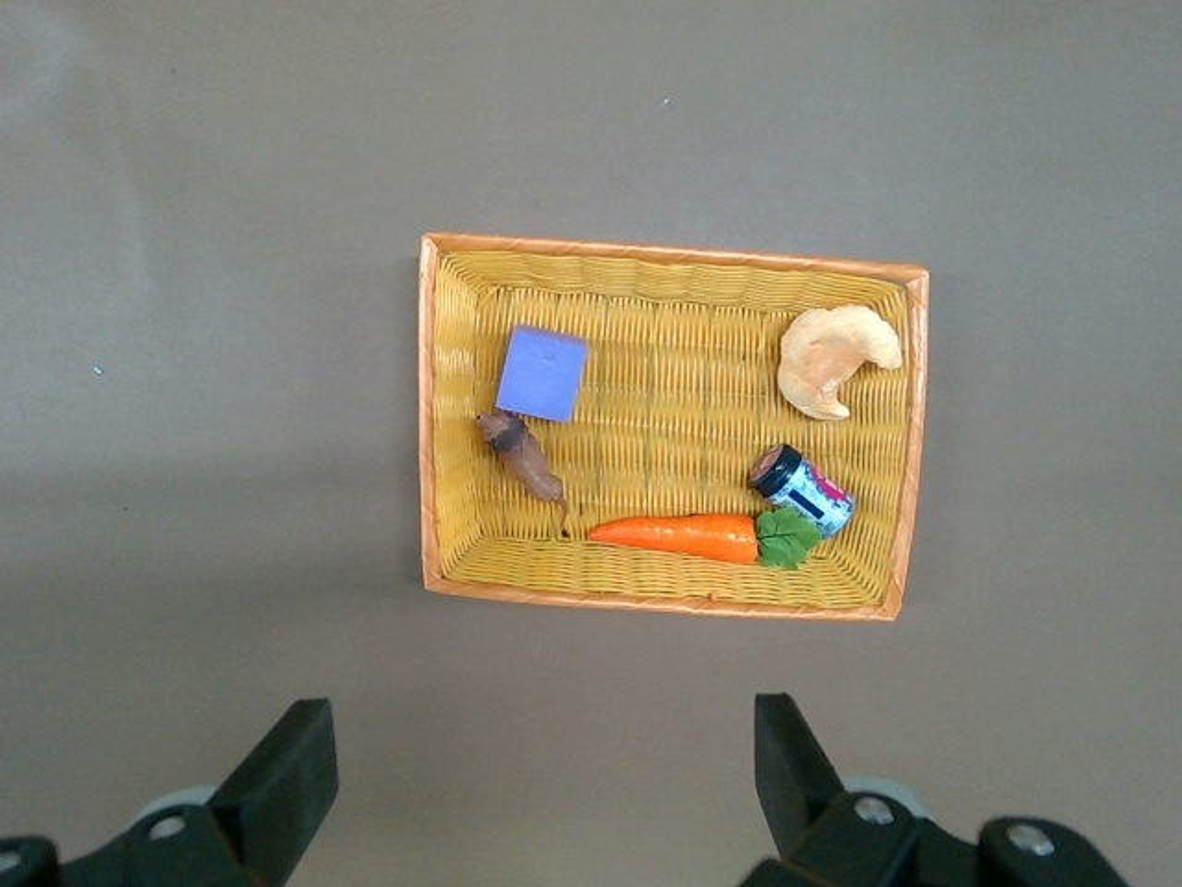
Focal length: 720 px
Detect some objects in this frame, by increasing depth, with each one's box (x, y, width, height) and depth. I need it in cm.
1. blue block: [497, 325, 90, 96], 55.4 cm
2. croissant: [778, 305, 125, 114], 56.3 cm
3. brown toy mouse: [476, 408, 95, 128], 56.5 cm
4. small blue bottle: [750, 444, 105, 94], 58.5 cm
5. orange toy carrot: [589, 508, 231, 61], 59.6 cm
6. yellow wicker basket: [419, 235, 510, 384], 61.8 cm

